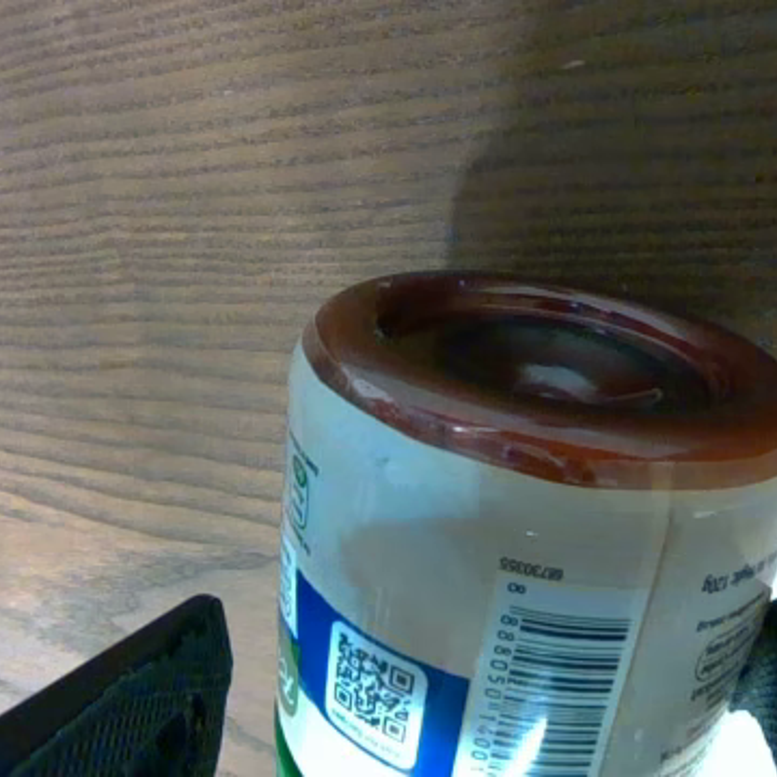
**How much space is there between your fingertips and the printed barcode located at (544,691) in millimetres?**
About 24 mm straight-line.

